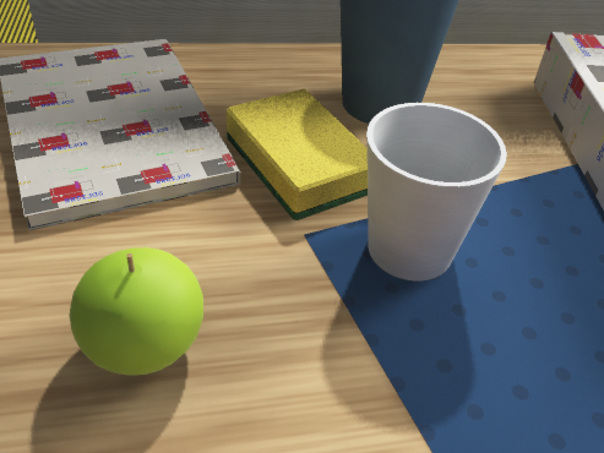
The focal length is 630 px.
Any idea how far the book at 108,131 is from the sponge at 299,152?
0.137 m
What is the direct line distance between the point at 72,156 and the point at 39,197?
0.043 m
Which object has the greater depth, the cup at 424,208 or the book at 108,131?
The book
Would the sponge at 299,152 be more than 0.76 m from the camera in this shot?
No
